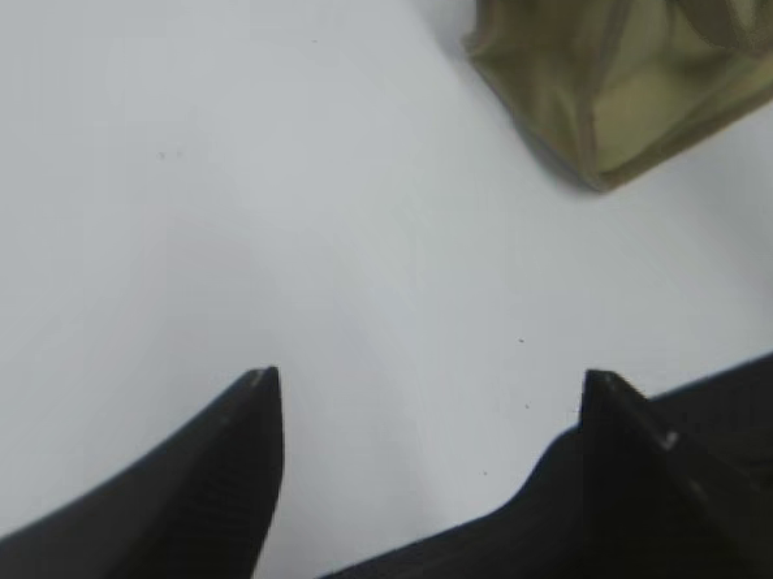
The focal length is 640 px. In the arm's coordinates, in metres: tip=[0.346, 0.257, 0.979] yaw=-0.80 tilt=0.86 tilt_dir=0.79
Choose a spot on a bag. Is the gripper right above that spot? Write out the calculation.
Bag: pixel (622, 57)
Spot straight below the gripper: (431, 527)
Gap right in the picture ≈ 0.096 m
Gap up in the picture ≈ 0.214 m
Picture right, in the arm's axes = (cos(yaw), sin(yaw)) = (cos(-0.80), sin(-0.80)) = (0.697, -0.717)
Picture up, in the arm's axes = (-sin(yaw), cos(yaw)) = (0.717, 0.697)
Move = gap right × picture right + gap up × picture up = 0.096 × (0.697, -0.717) + 0.214 × (0.717, 0.697) = (0.220, 0.080) m
Target = tip + move = (0.346, 0.257) + (0.220, 0.080) = (0.566, 0.337) m
Distance to move = √(0.220² + 0.080²) = 0.234 m
Lined up (within 0.02 m)? 0.234 ≥ 0.02, so no
